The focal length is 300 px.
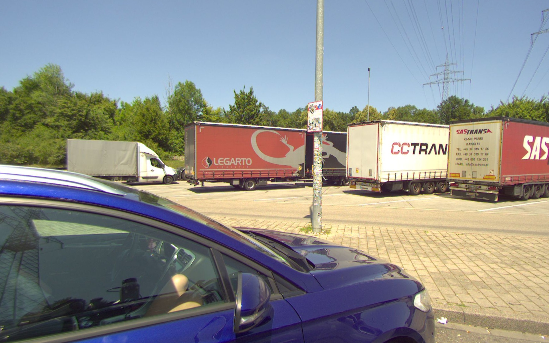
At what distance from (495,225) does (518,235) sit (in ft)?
6.38

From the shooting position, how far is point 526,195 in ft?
53.9

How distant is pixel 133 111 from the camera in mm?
41749

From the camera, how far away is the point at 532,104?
3663 centimetres

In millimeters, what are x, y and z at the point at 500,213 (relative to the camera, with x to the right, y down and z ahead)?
(8344, 1473, 10971)

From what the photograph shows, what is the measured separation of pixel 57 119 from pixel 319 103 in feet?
134

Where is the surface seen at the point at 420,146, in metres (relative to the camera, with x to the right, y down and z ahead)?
(8.53, -1.43, 17.46)

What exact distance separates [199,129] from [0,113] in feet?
122

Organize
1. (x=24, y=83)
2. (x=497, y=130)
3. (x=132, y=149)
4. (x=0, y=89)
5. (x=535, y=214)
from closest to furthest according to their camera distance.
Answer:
1. (x=535, y=214)
2. (x=497, y=130)
3. (x=132, y=149)
4. (x=0, y=89)
5. (x=24, y=83)

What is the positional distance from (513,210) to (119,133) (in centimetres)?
3878

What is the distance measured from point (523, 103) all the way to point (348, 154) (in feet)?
109

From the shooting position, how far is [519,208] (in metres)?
12.3

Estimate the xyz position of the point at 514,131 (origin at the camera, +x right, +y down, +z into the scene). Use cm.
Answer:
(1202, -192, 1487)

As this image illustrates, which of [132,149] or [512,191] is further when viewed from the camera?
[132,149]

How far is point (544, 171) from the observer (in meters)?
16.7

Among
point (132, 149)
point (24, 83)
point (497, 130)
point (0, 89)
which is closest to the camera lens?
point (497, 130)

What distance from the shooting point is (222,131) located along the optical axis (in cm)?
1813

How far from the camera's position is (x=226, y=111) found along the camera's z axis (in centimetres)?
4564

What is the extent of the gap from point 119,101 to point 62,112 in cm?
864

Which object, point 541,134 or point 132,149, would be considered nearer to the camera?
point 541,134

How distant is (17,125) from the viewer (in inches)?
1522

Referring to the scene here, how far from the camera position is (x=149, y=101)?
1689 inches

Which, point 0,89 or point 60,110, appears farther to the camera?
point 0,89
